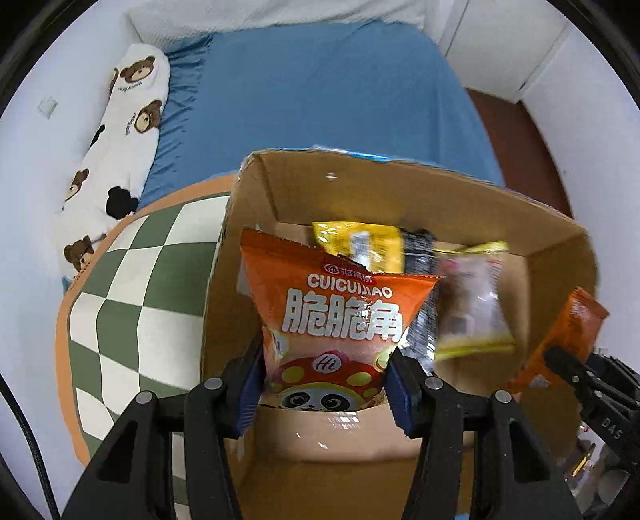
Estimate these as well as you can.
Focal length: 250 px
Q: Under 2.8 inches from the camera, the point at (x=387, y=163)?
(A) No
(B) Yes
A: A
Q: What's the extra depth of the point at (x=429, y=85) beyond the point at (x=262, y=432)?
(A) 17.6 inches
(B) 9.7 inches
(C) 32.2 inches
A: A
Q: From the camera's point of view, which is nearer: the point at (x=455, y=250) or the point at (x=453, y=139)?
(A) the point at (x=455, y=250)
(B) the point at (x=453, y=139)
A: A
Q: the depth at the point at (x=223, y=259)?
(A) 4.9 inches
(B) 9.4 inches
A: A
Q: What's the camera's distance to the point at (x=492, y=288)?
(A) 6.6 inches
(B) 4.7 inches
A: A
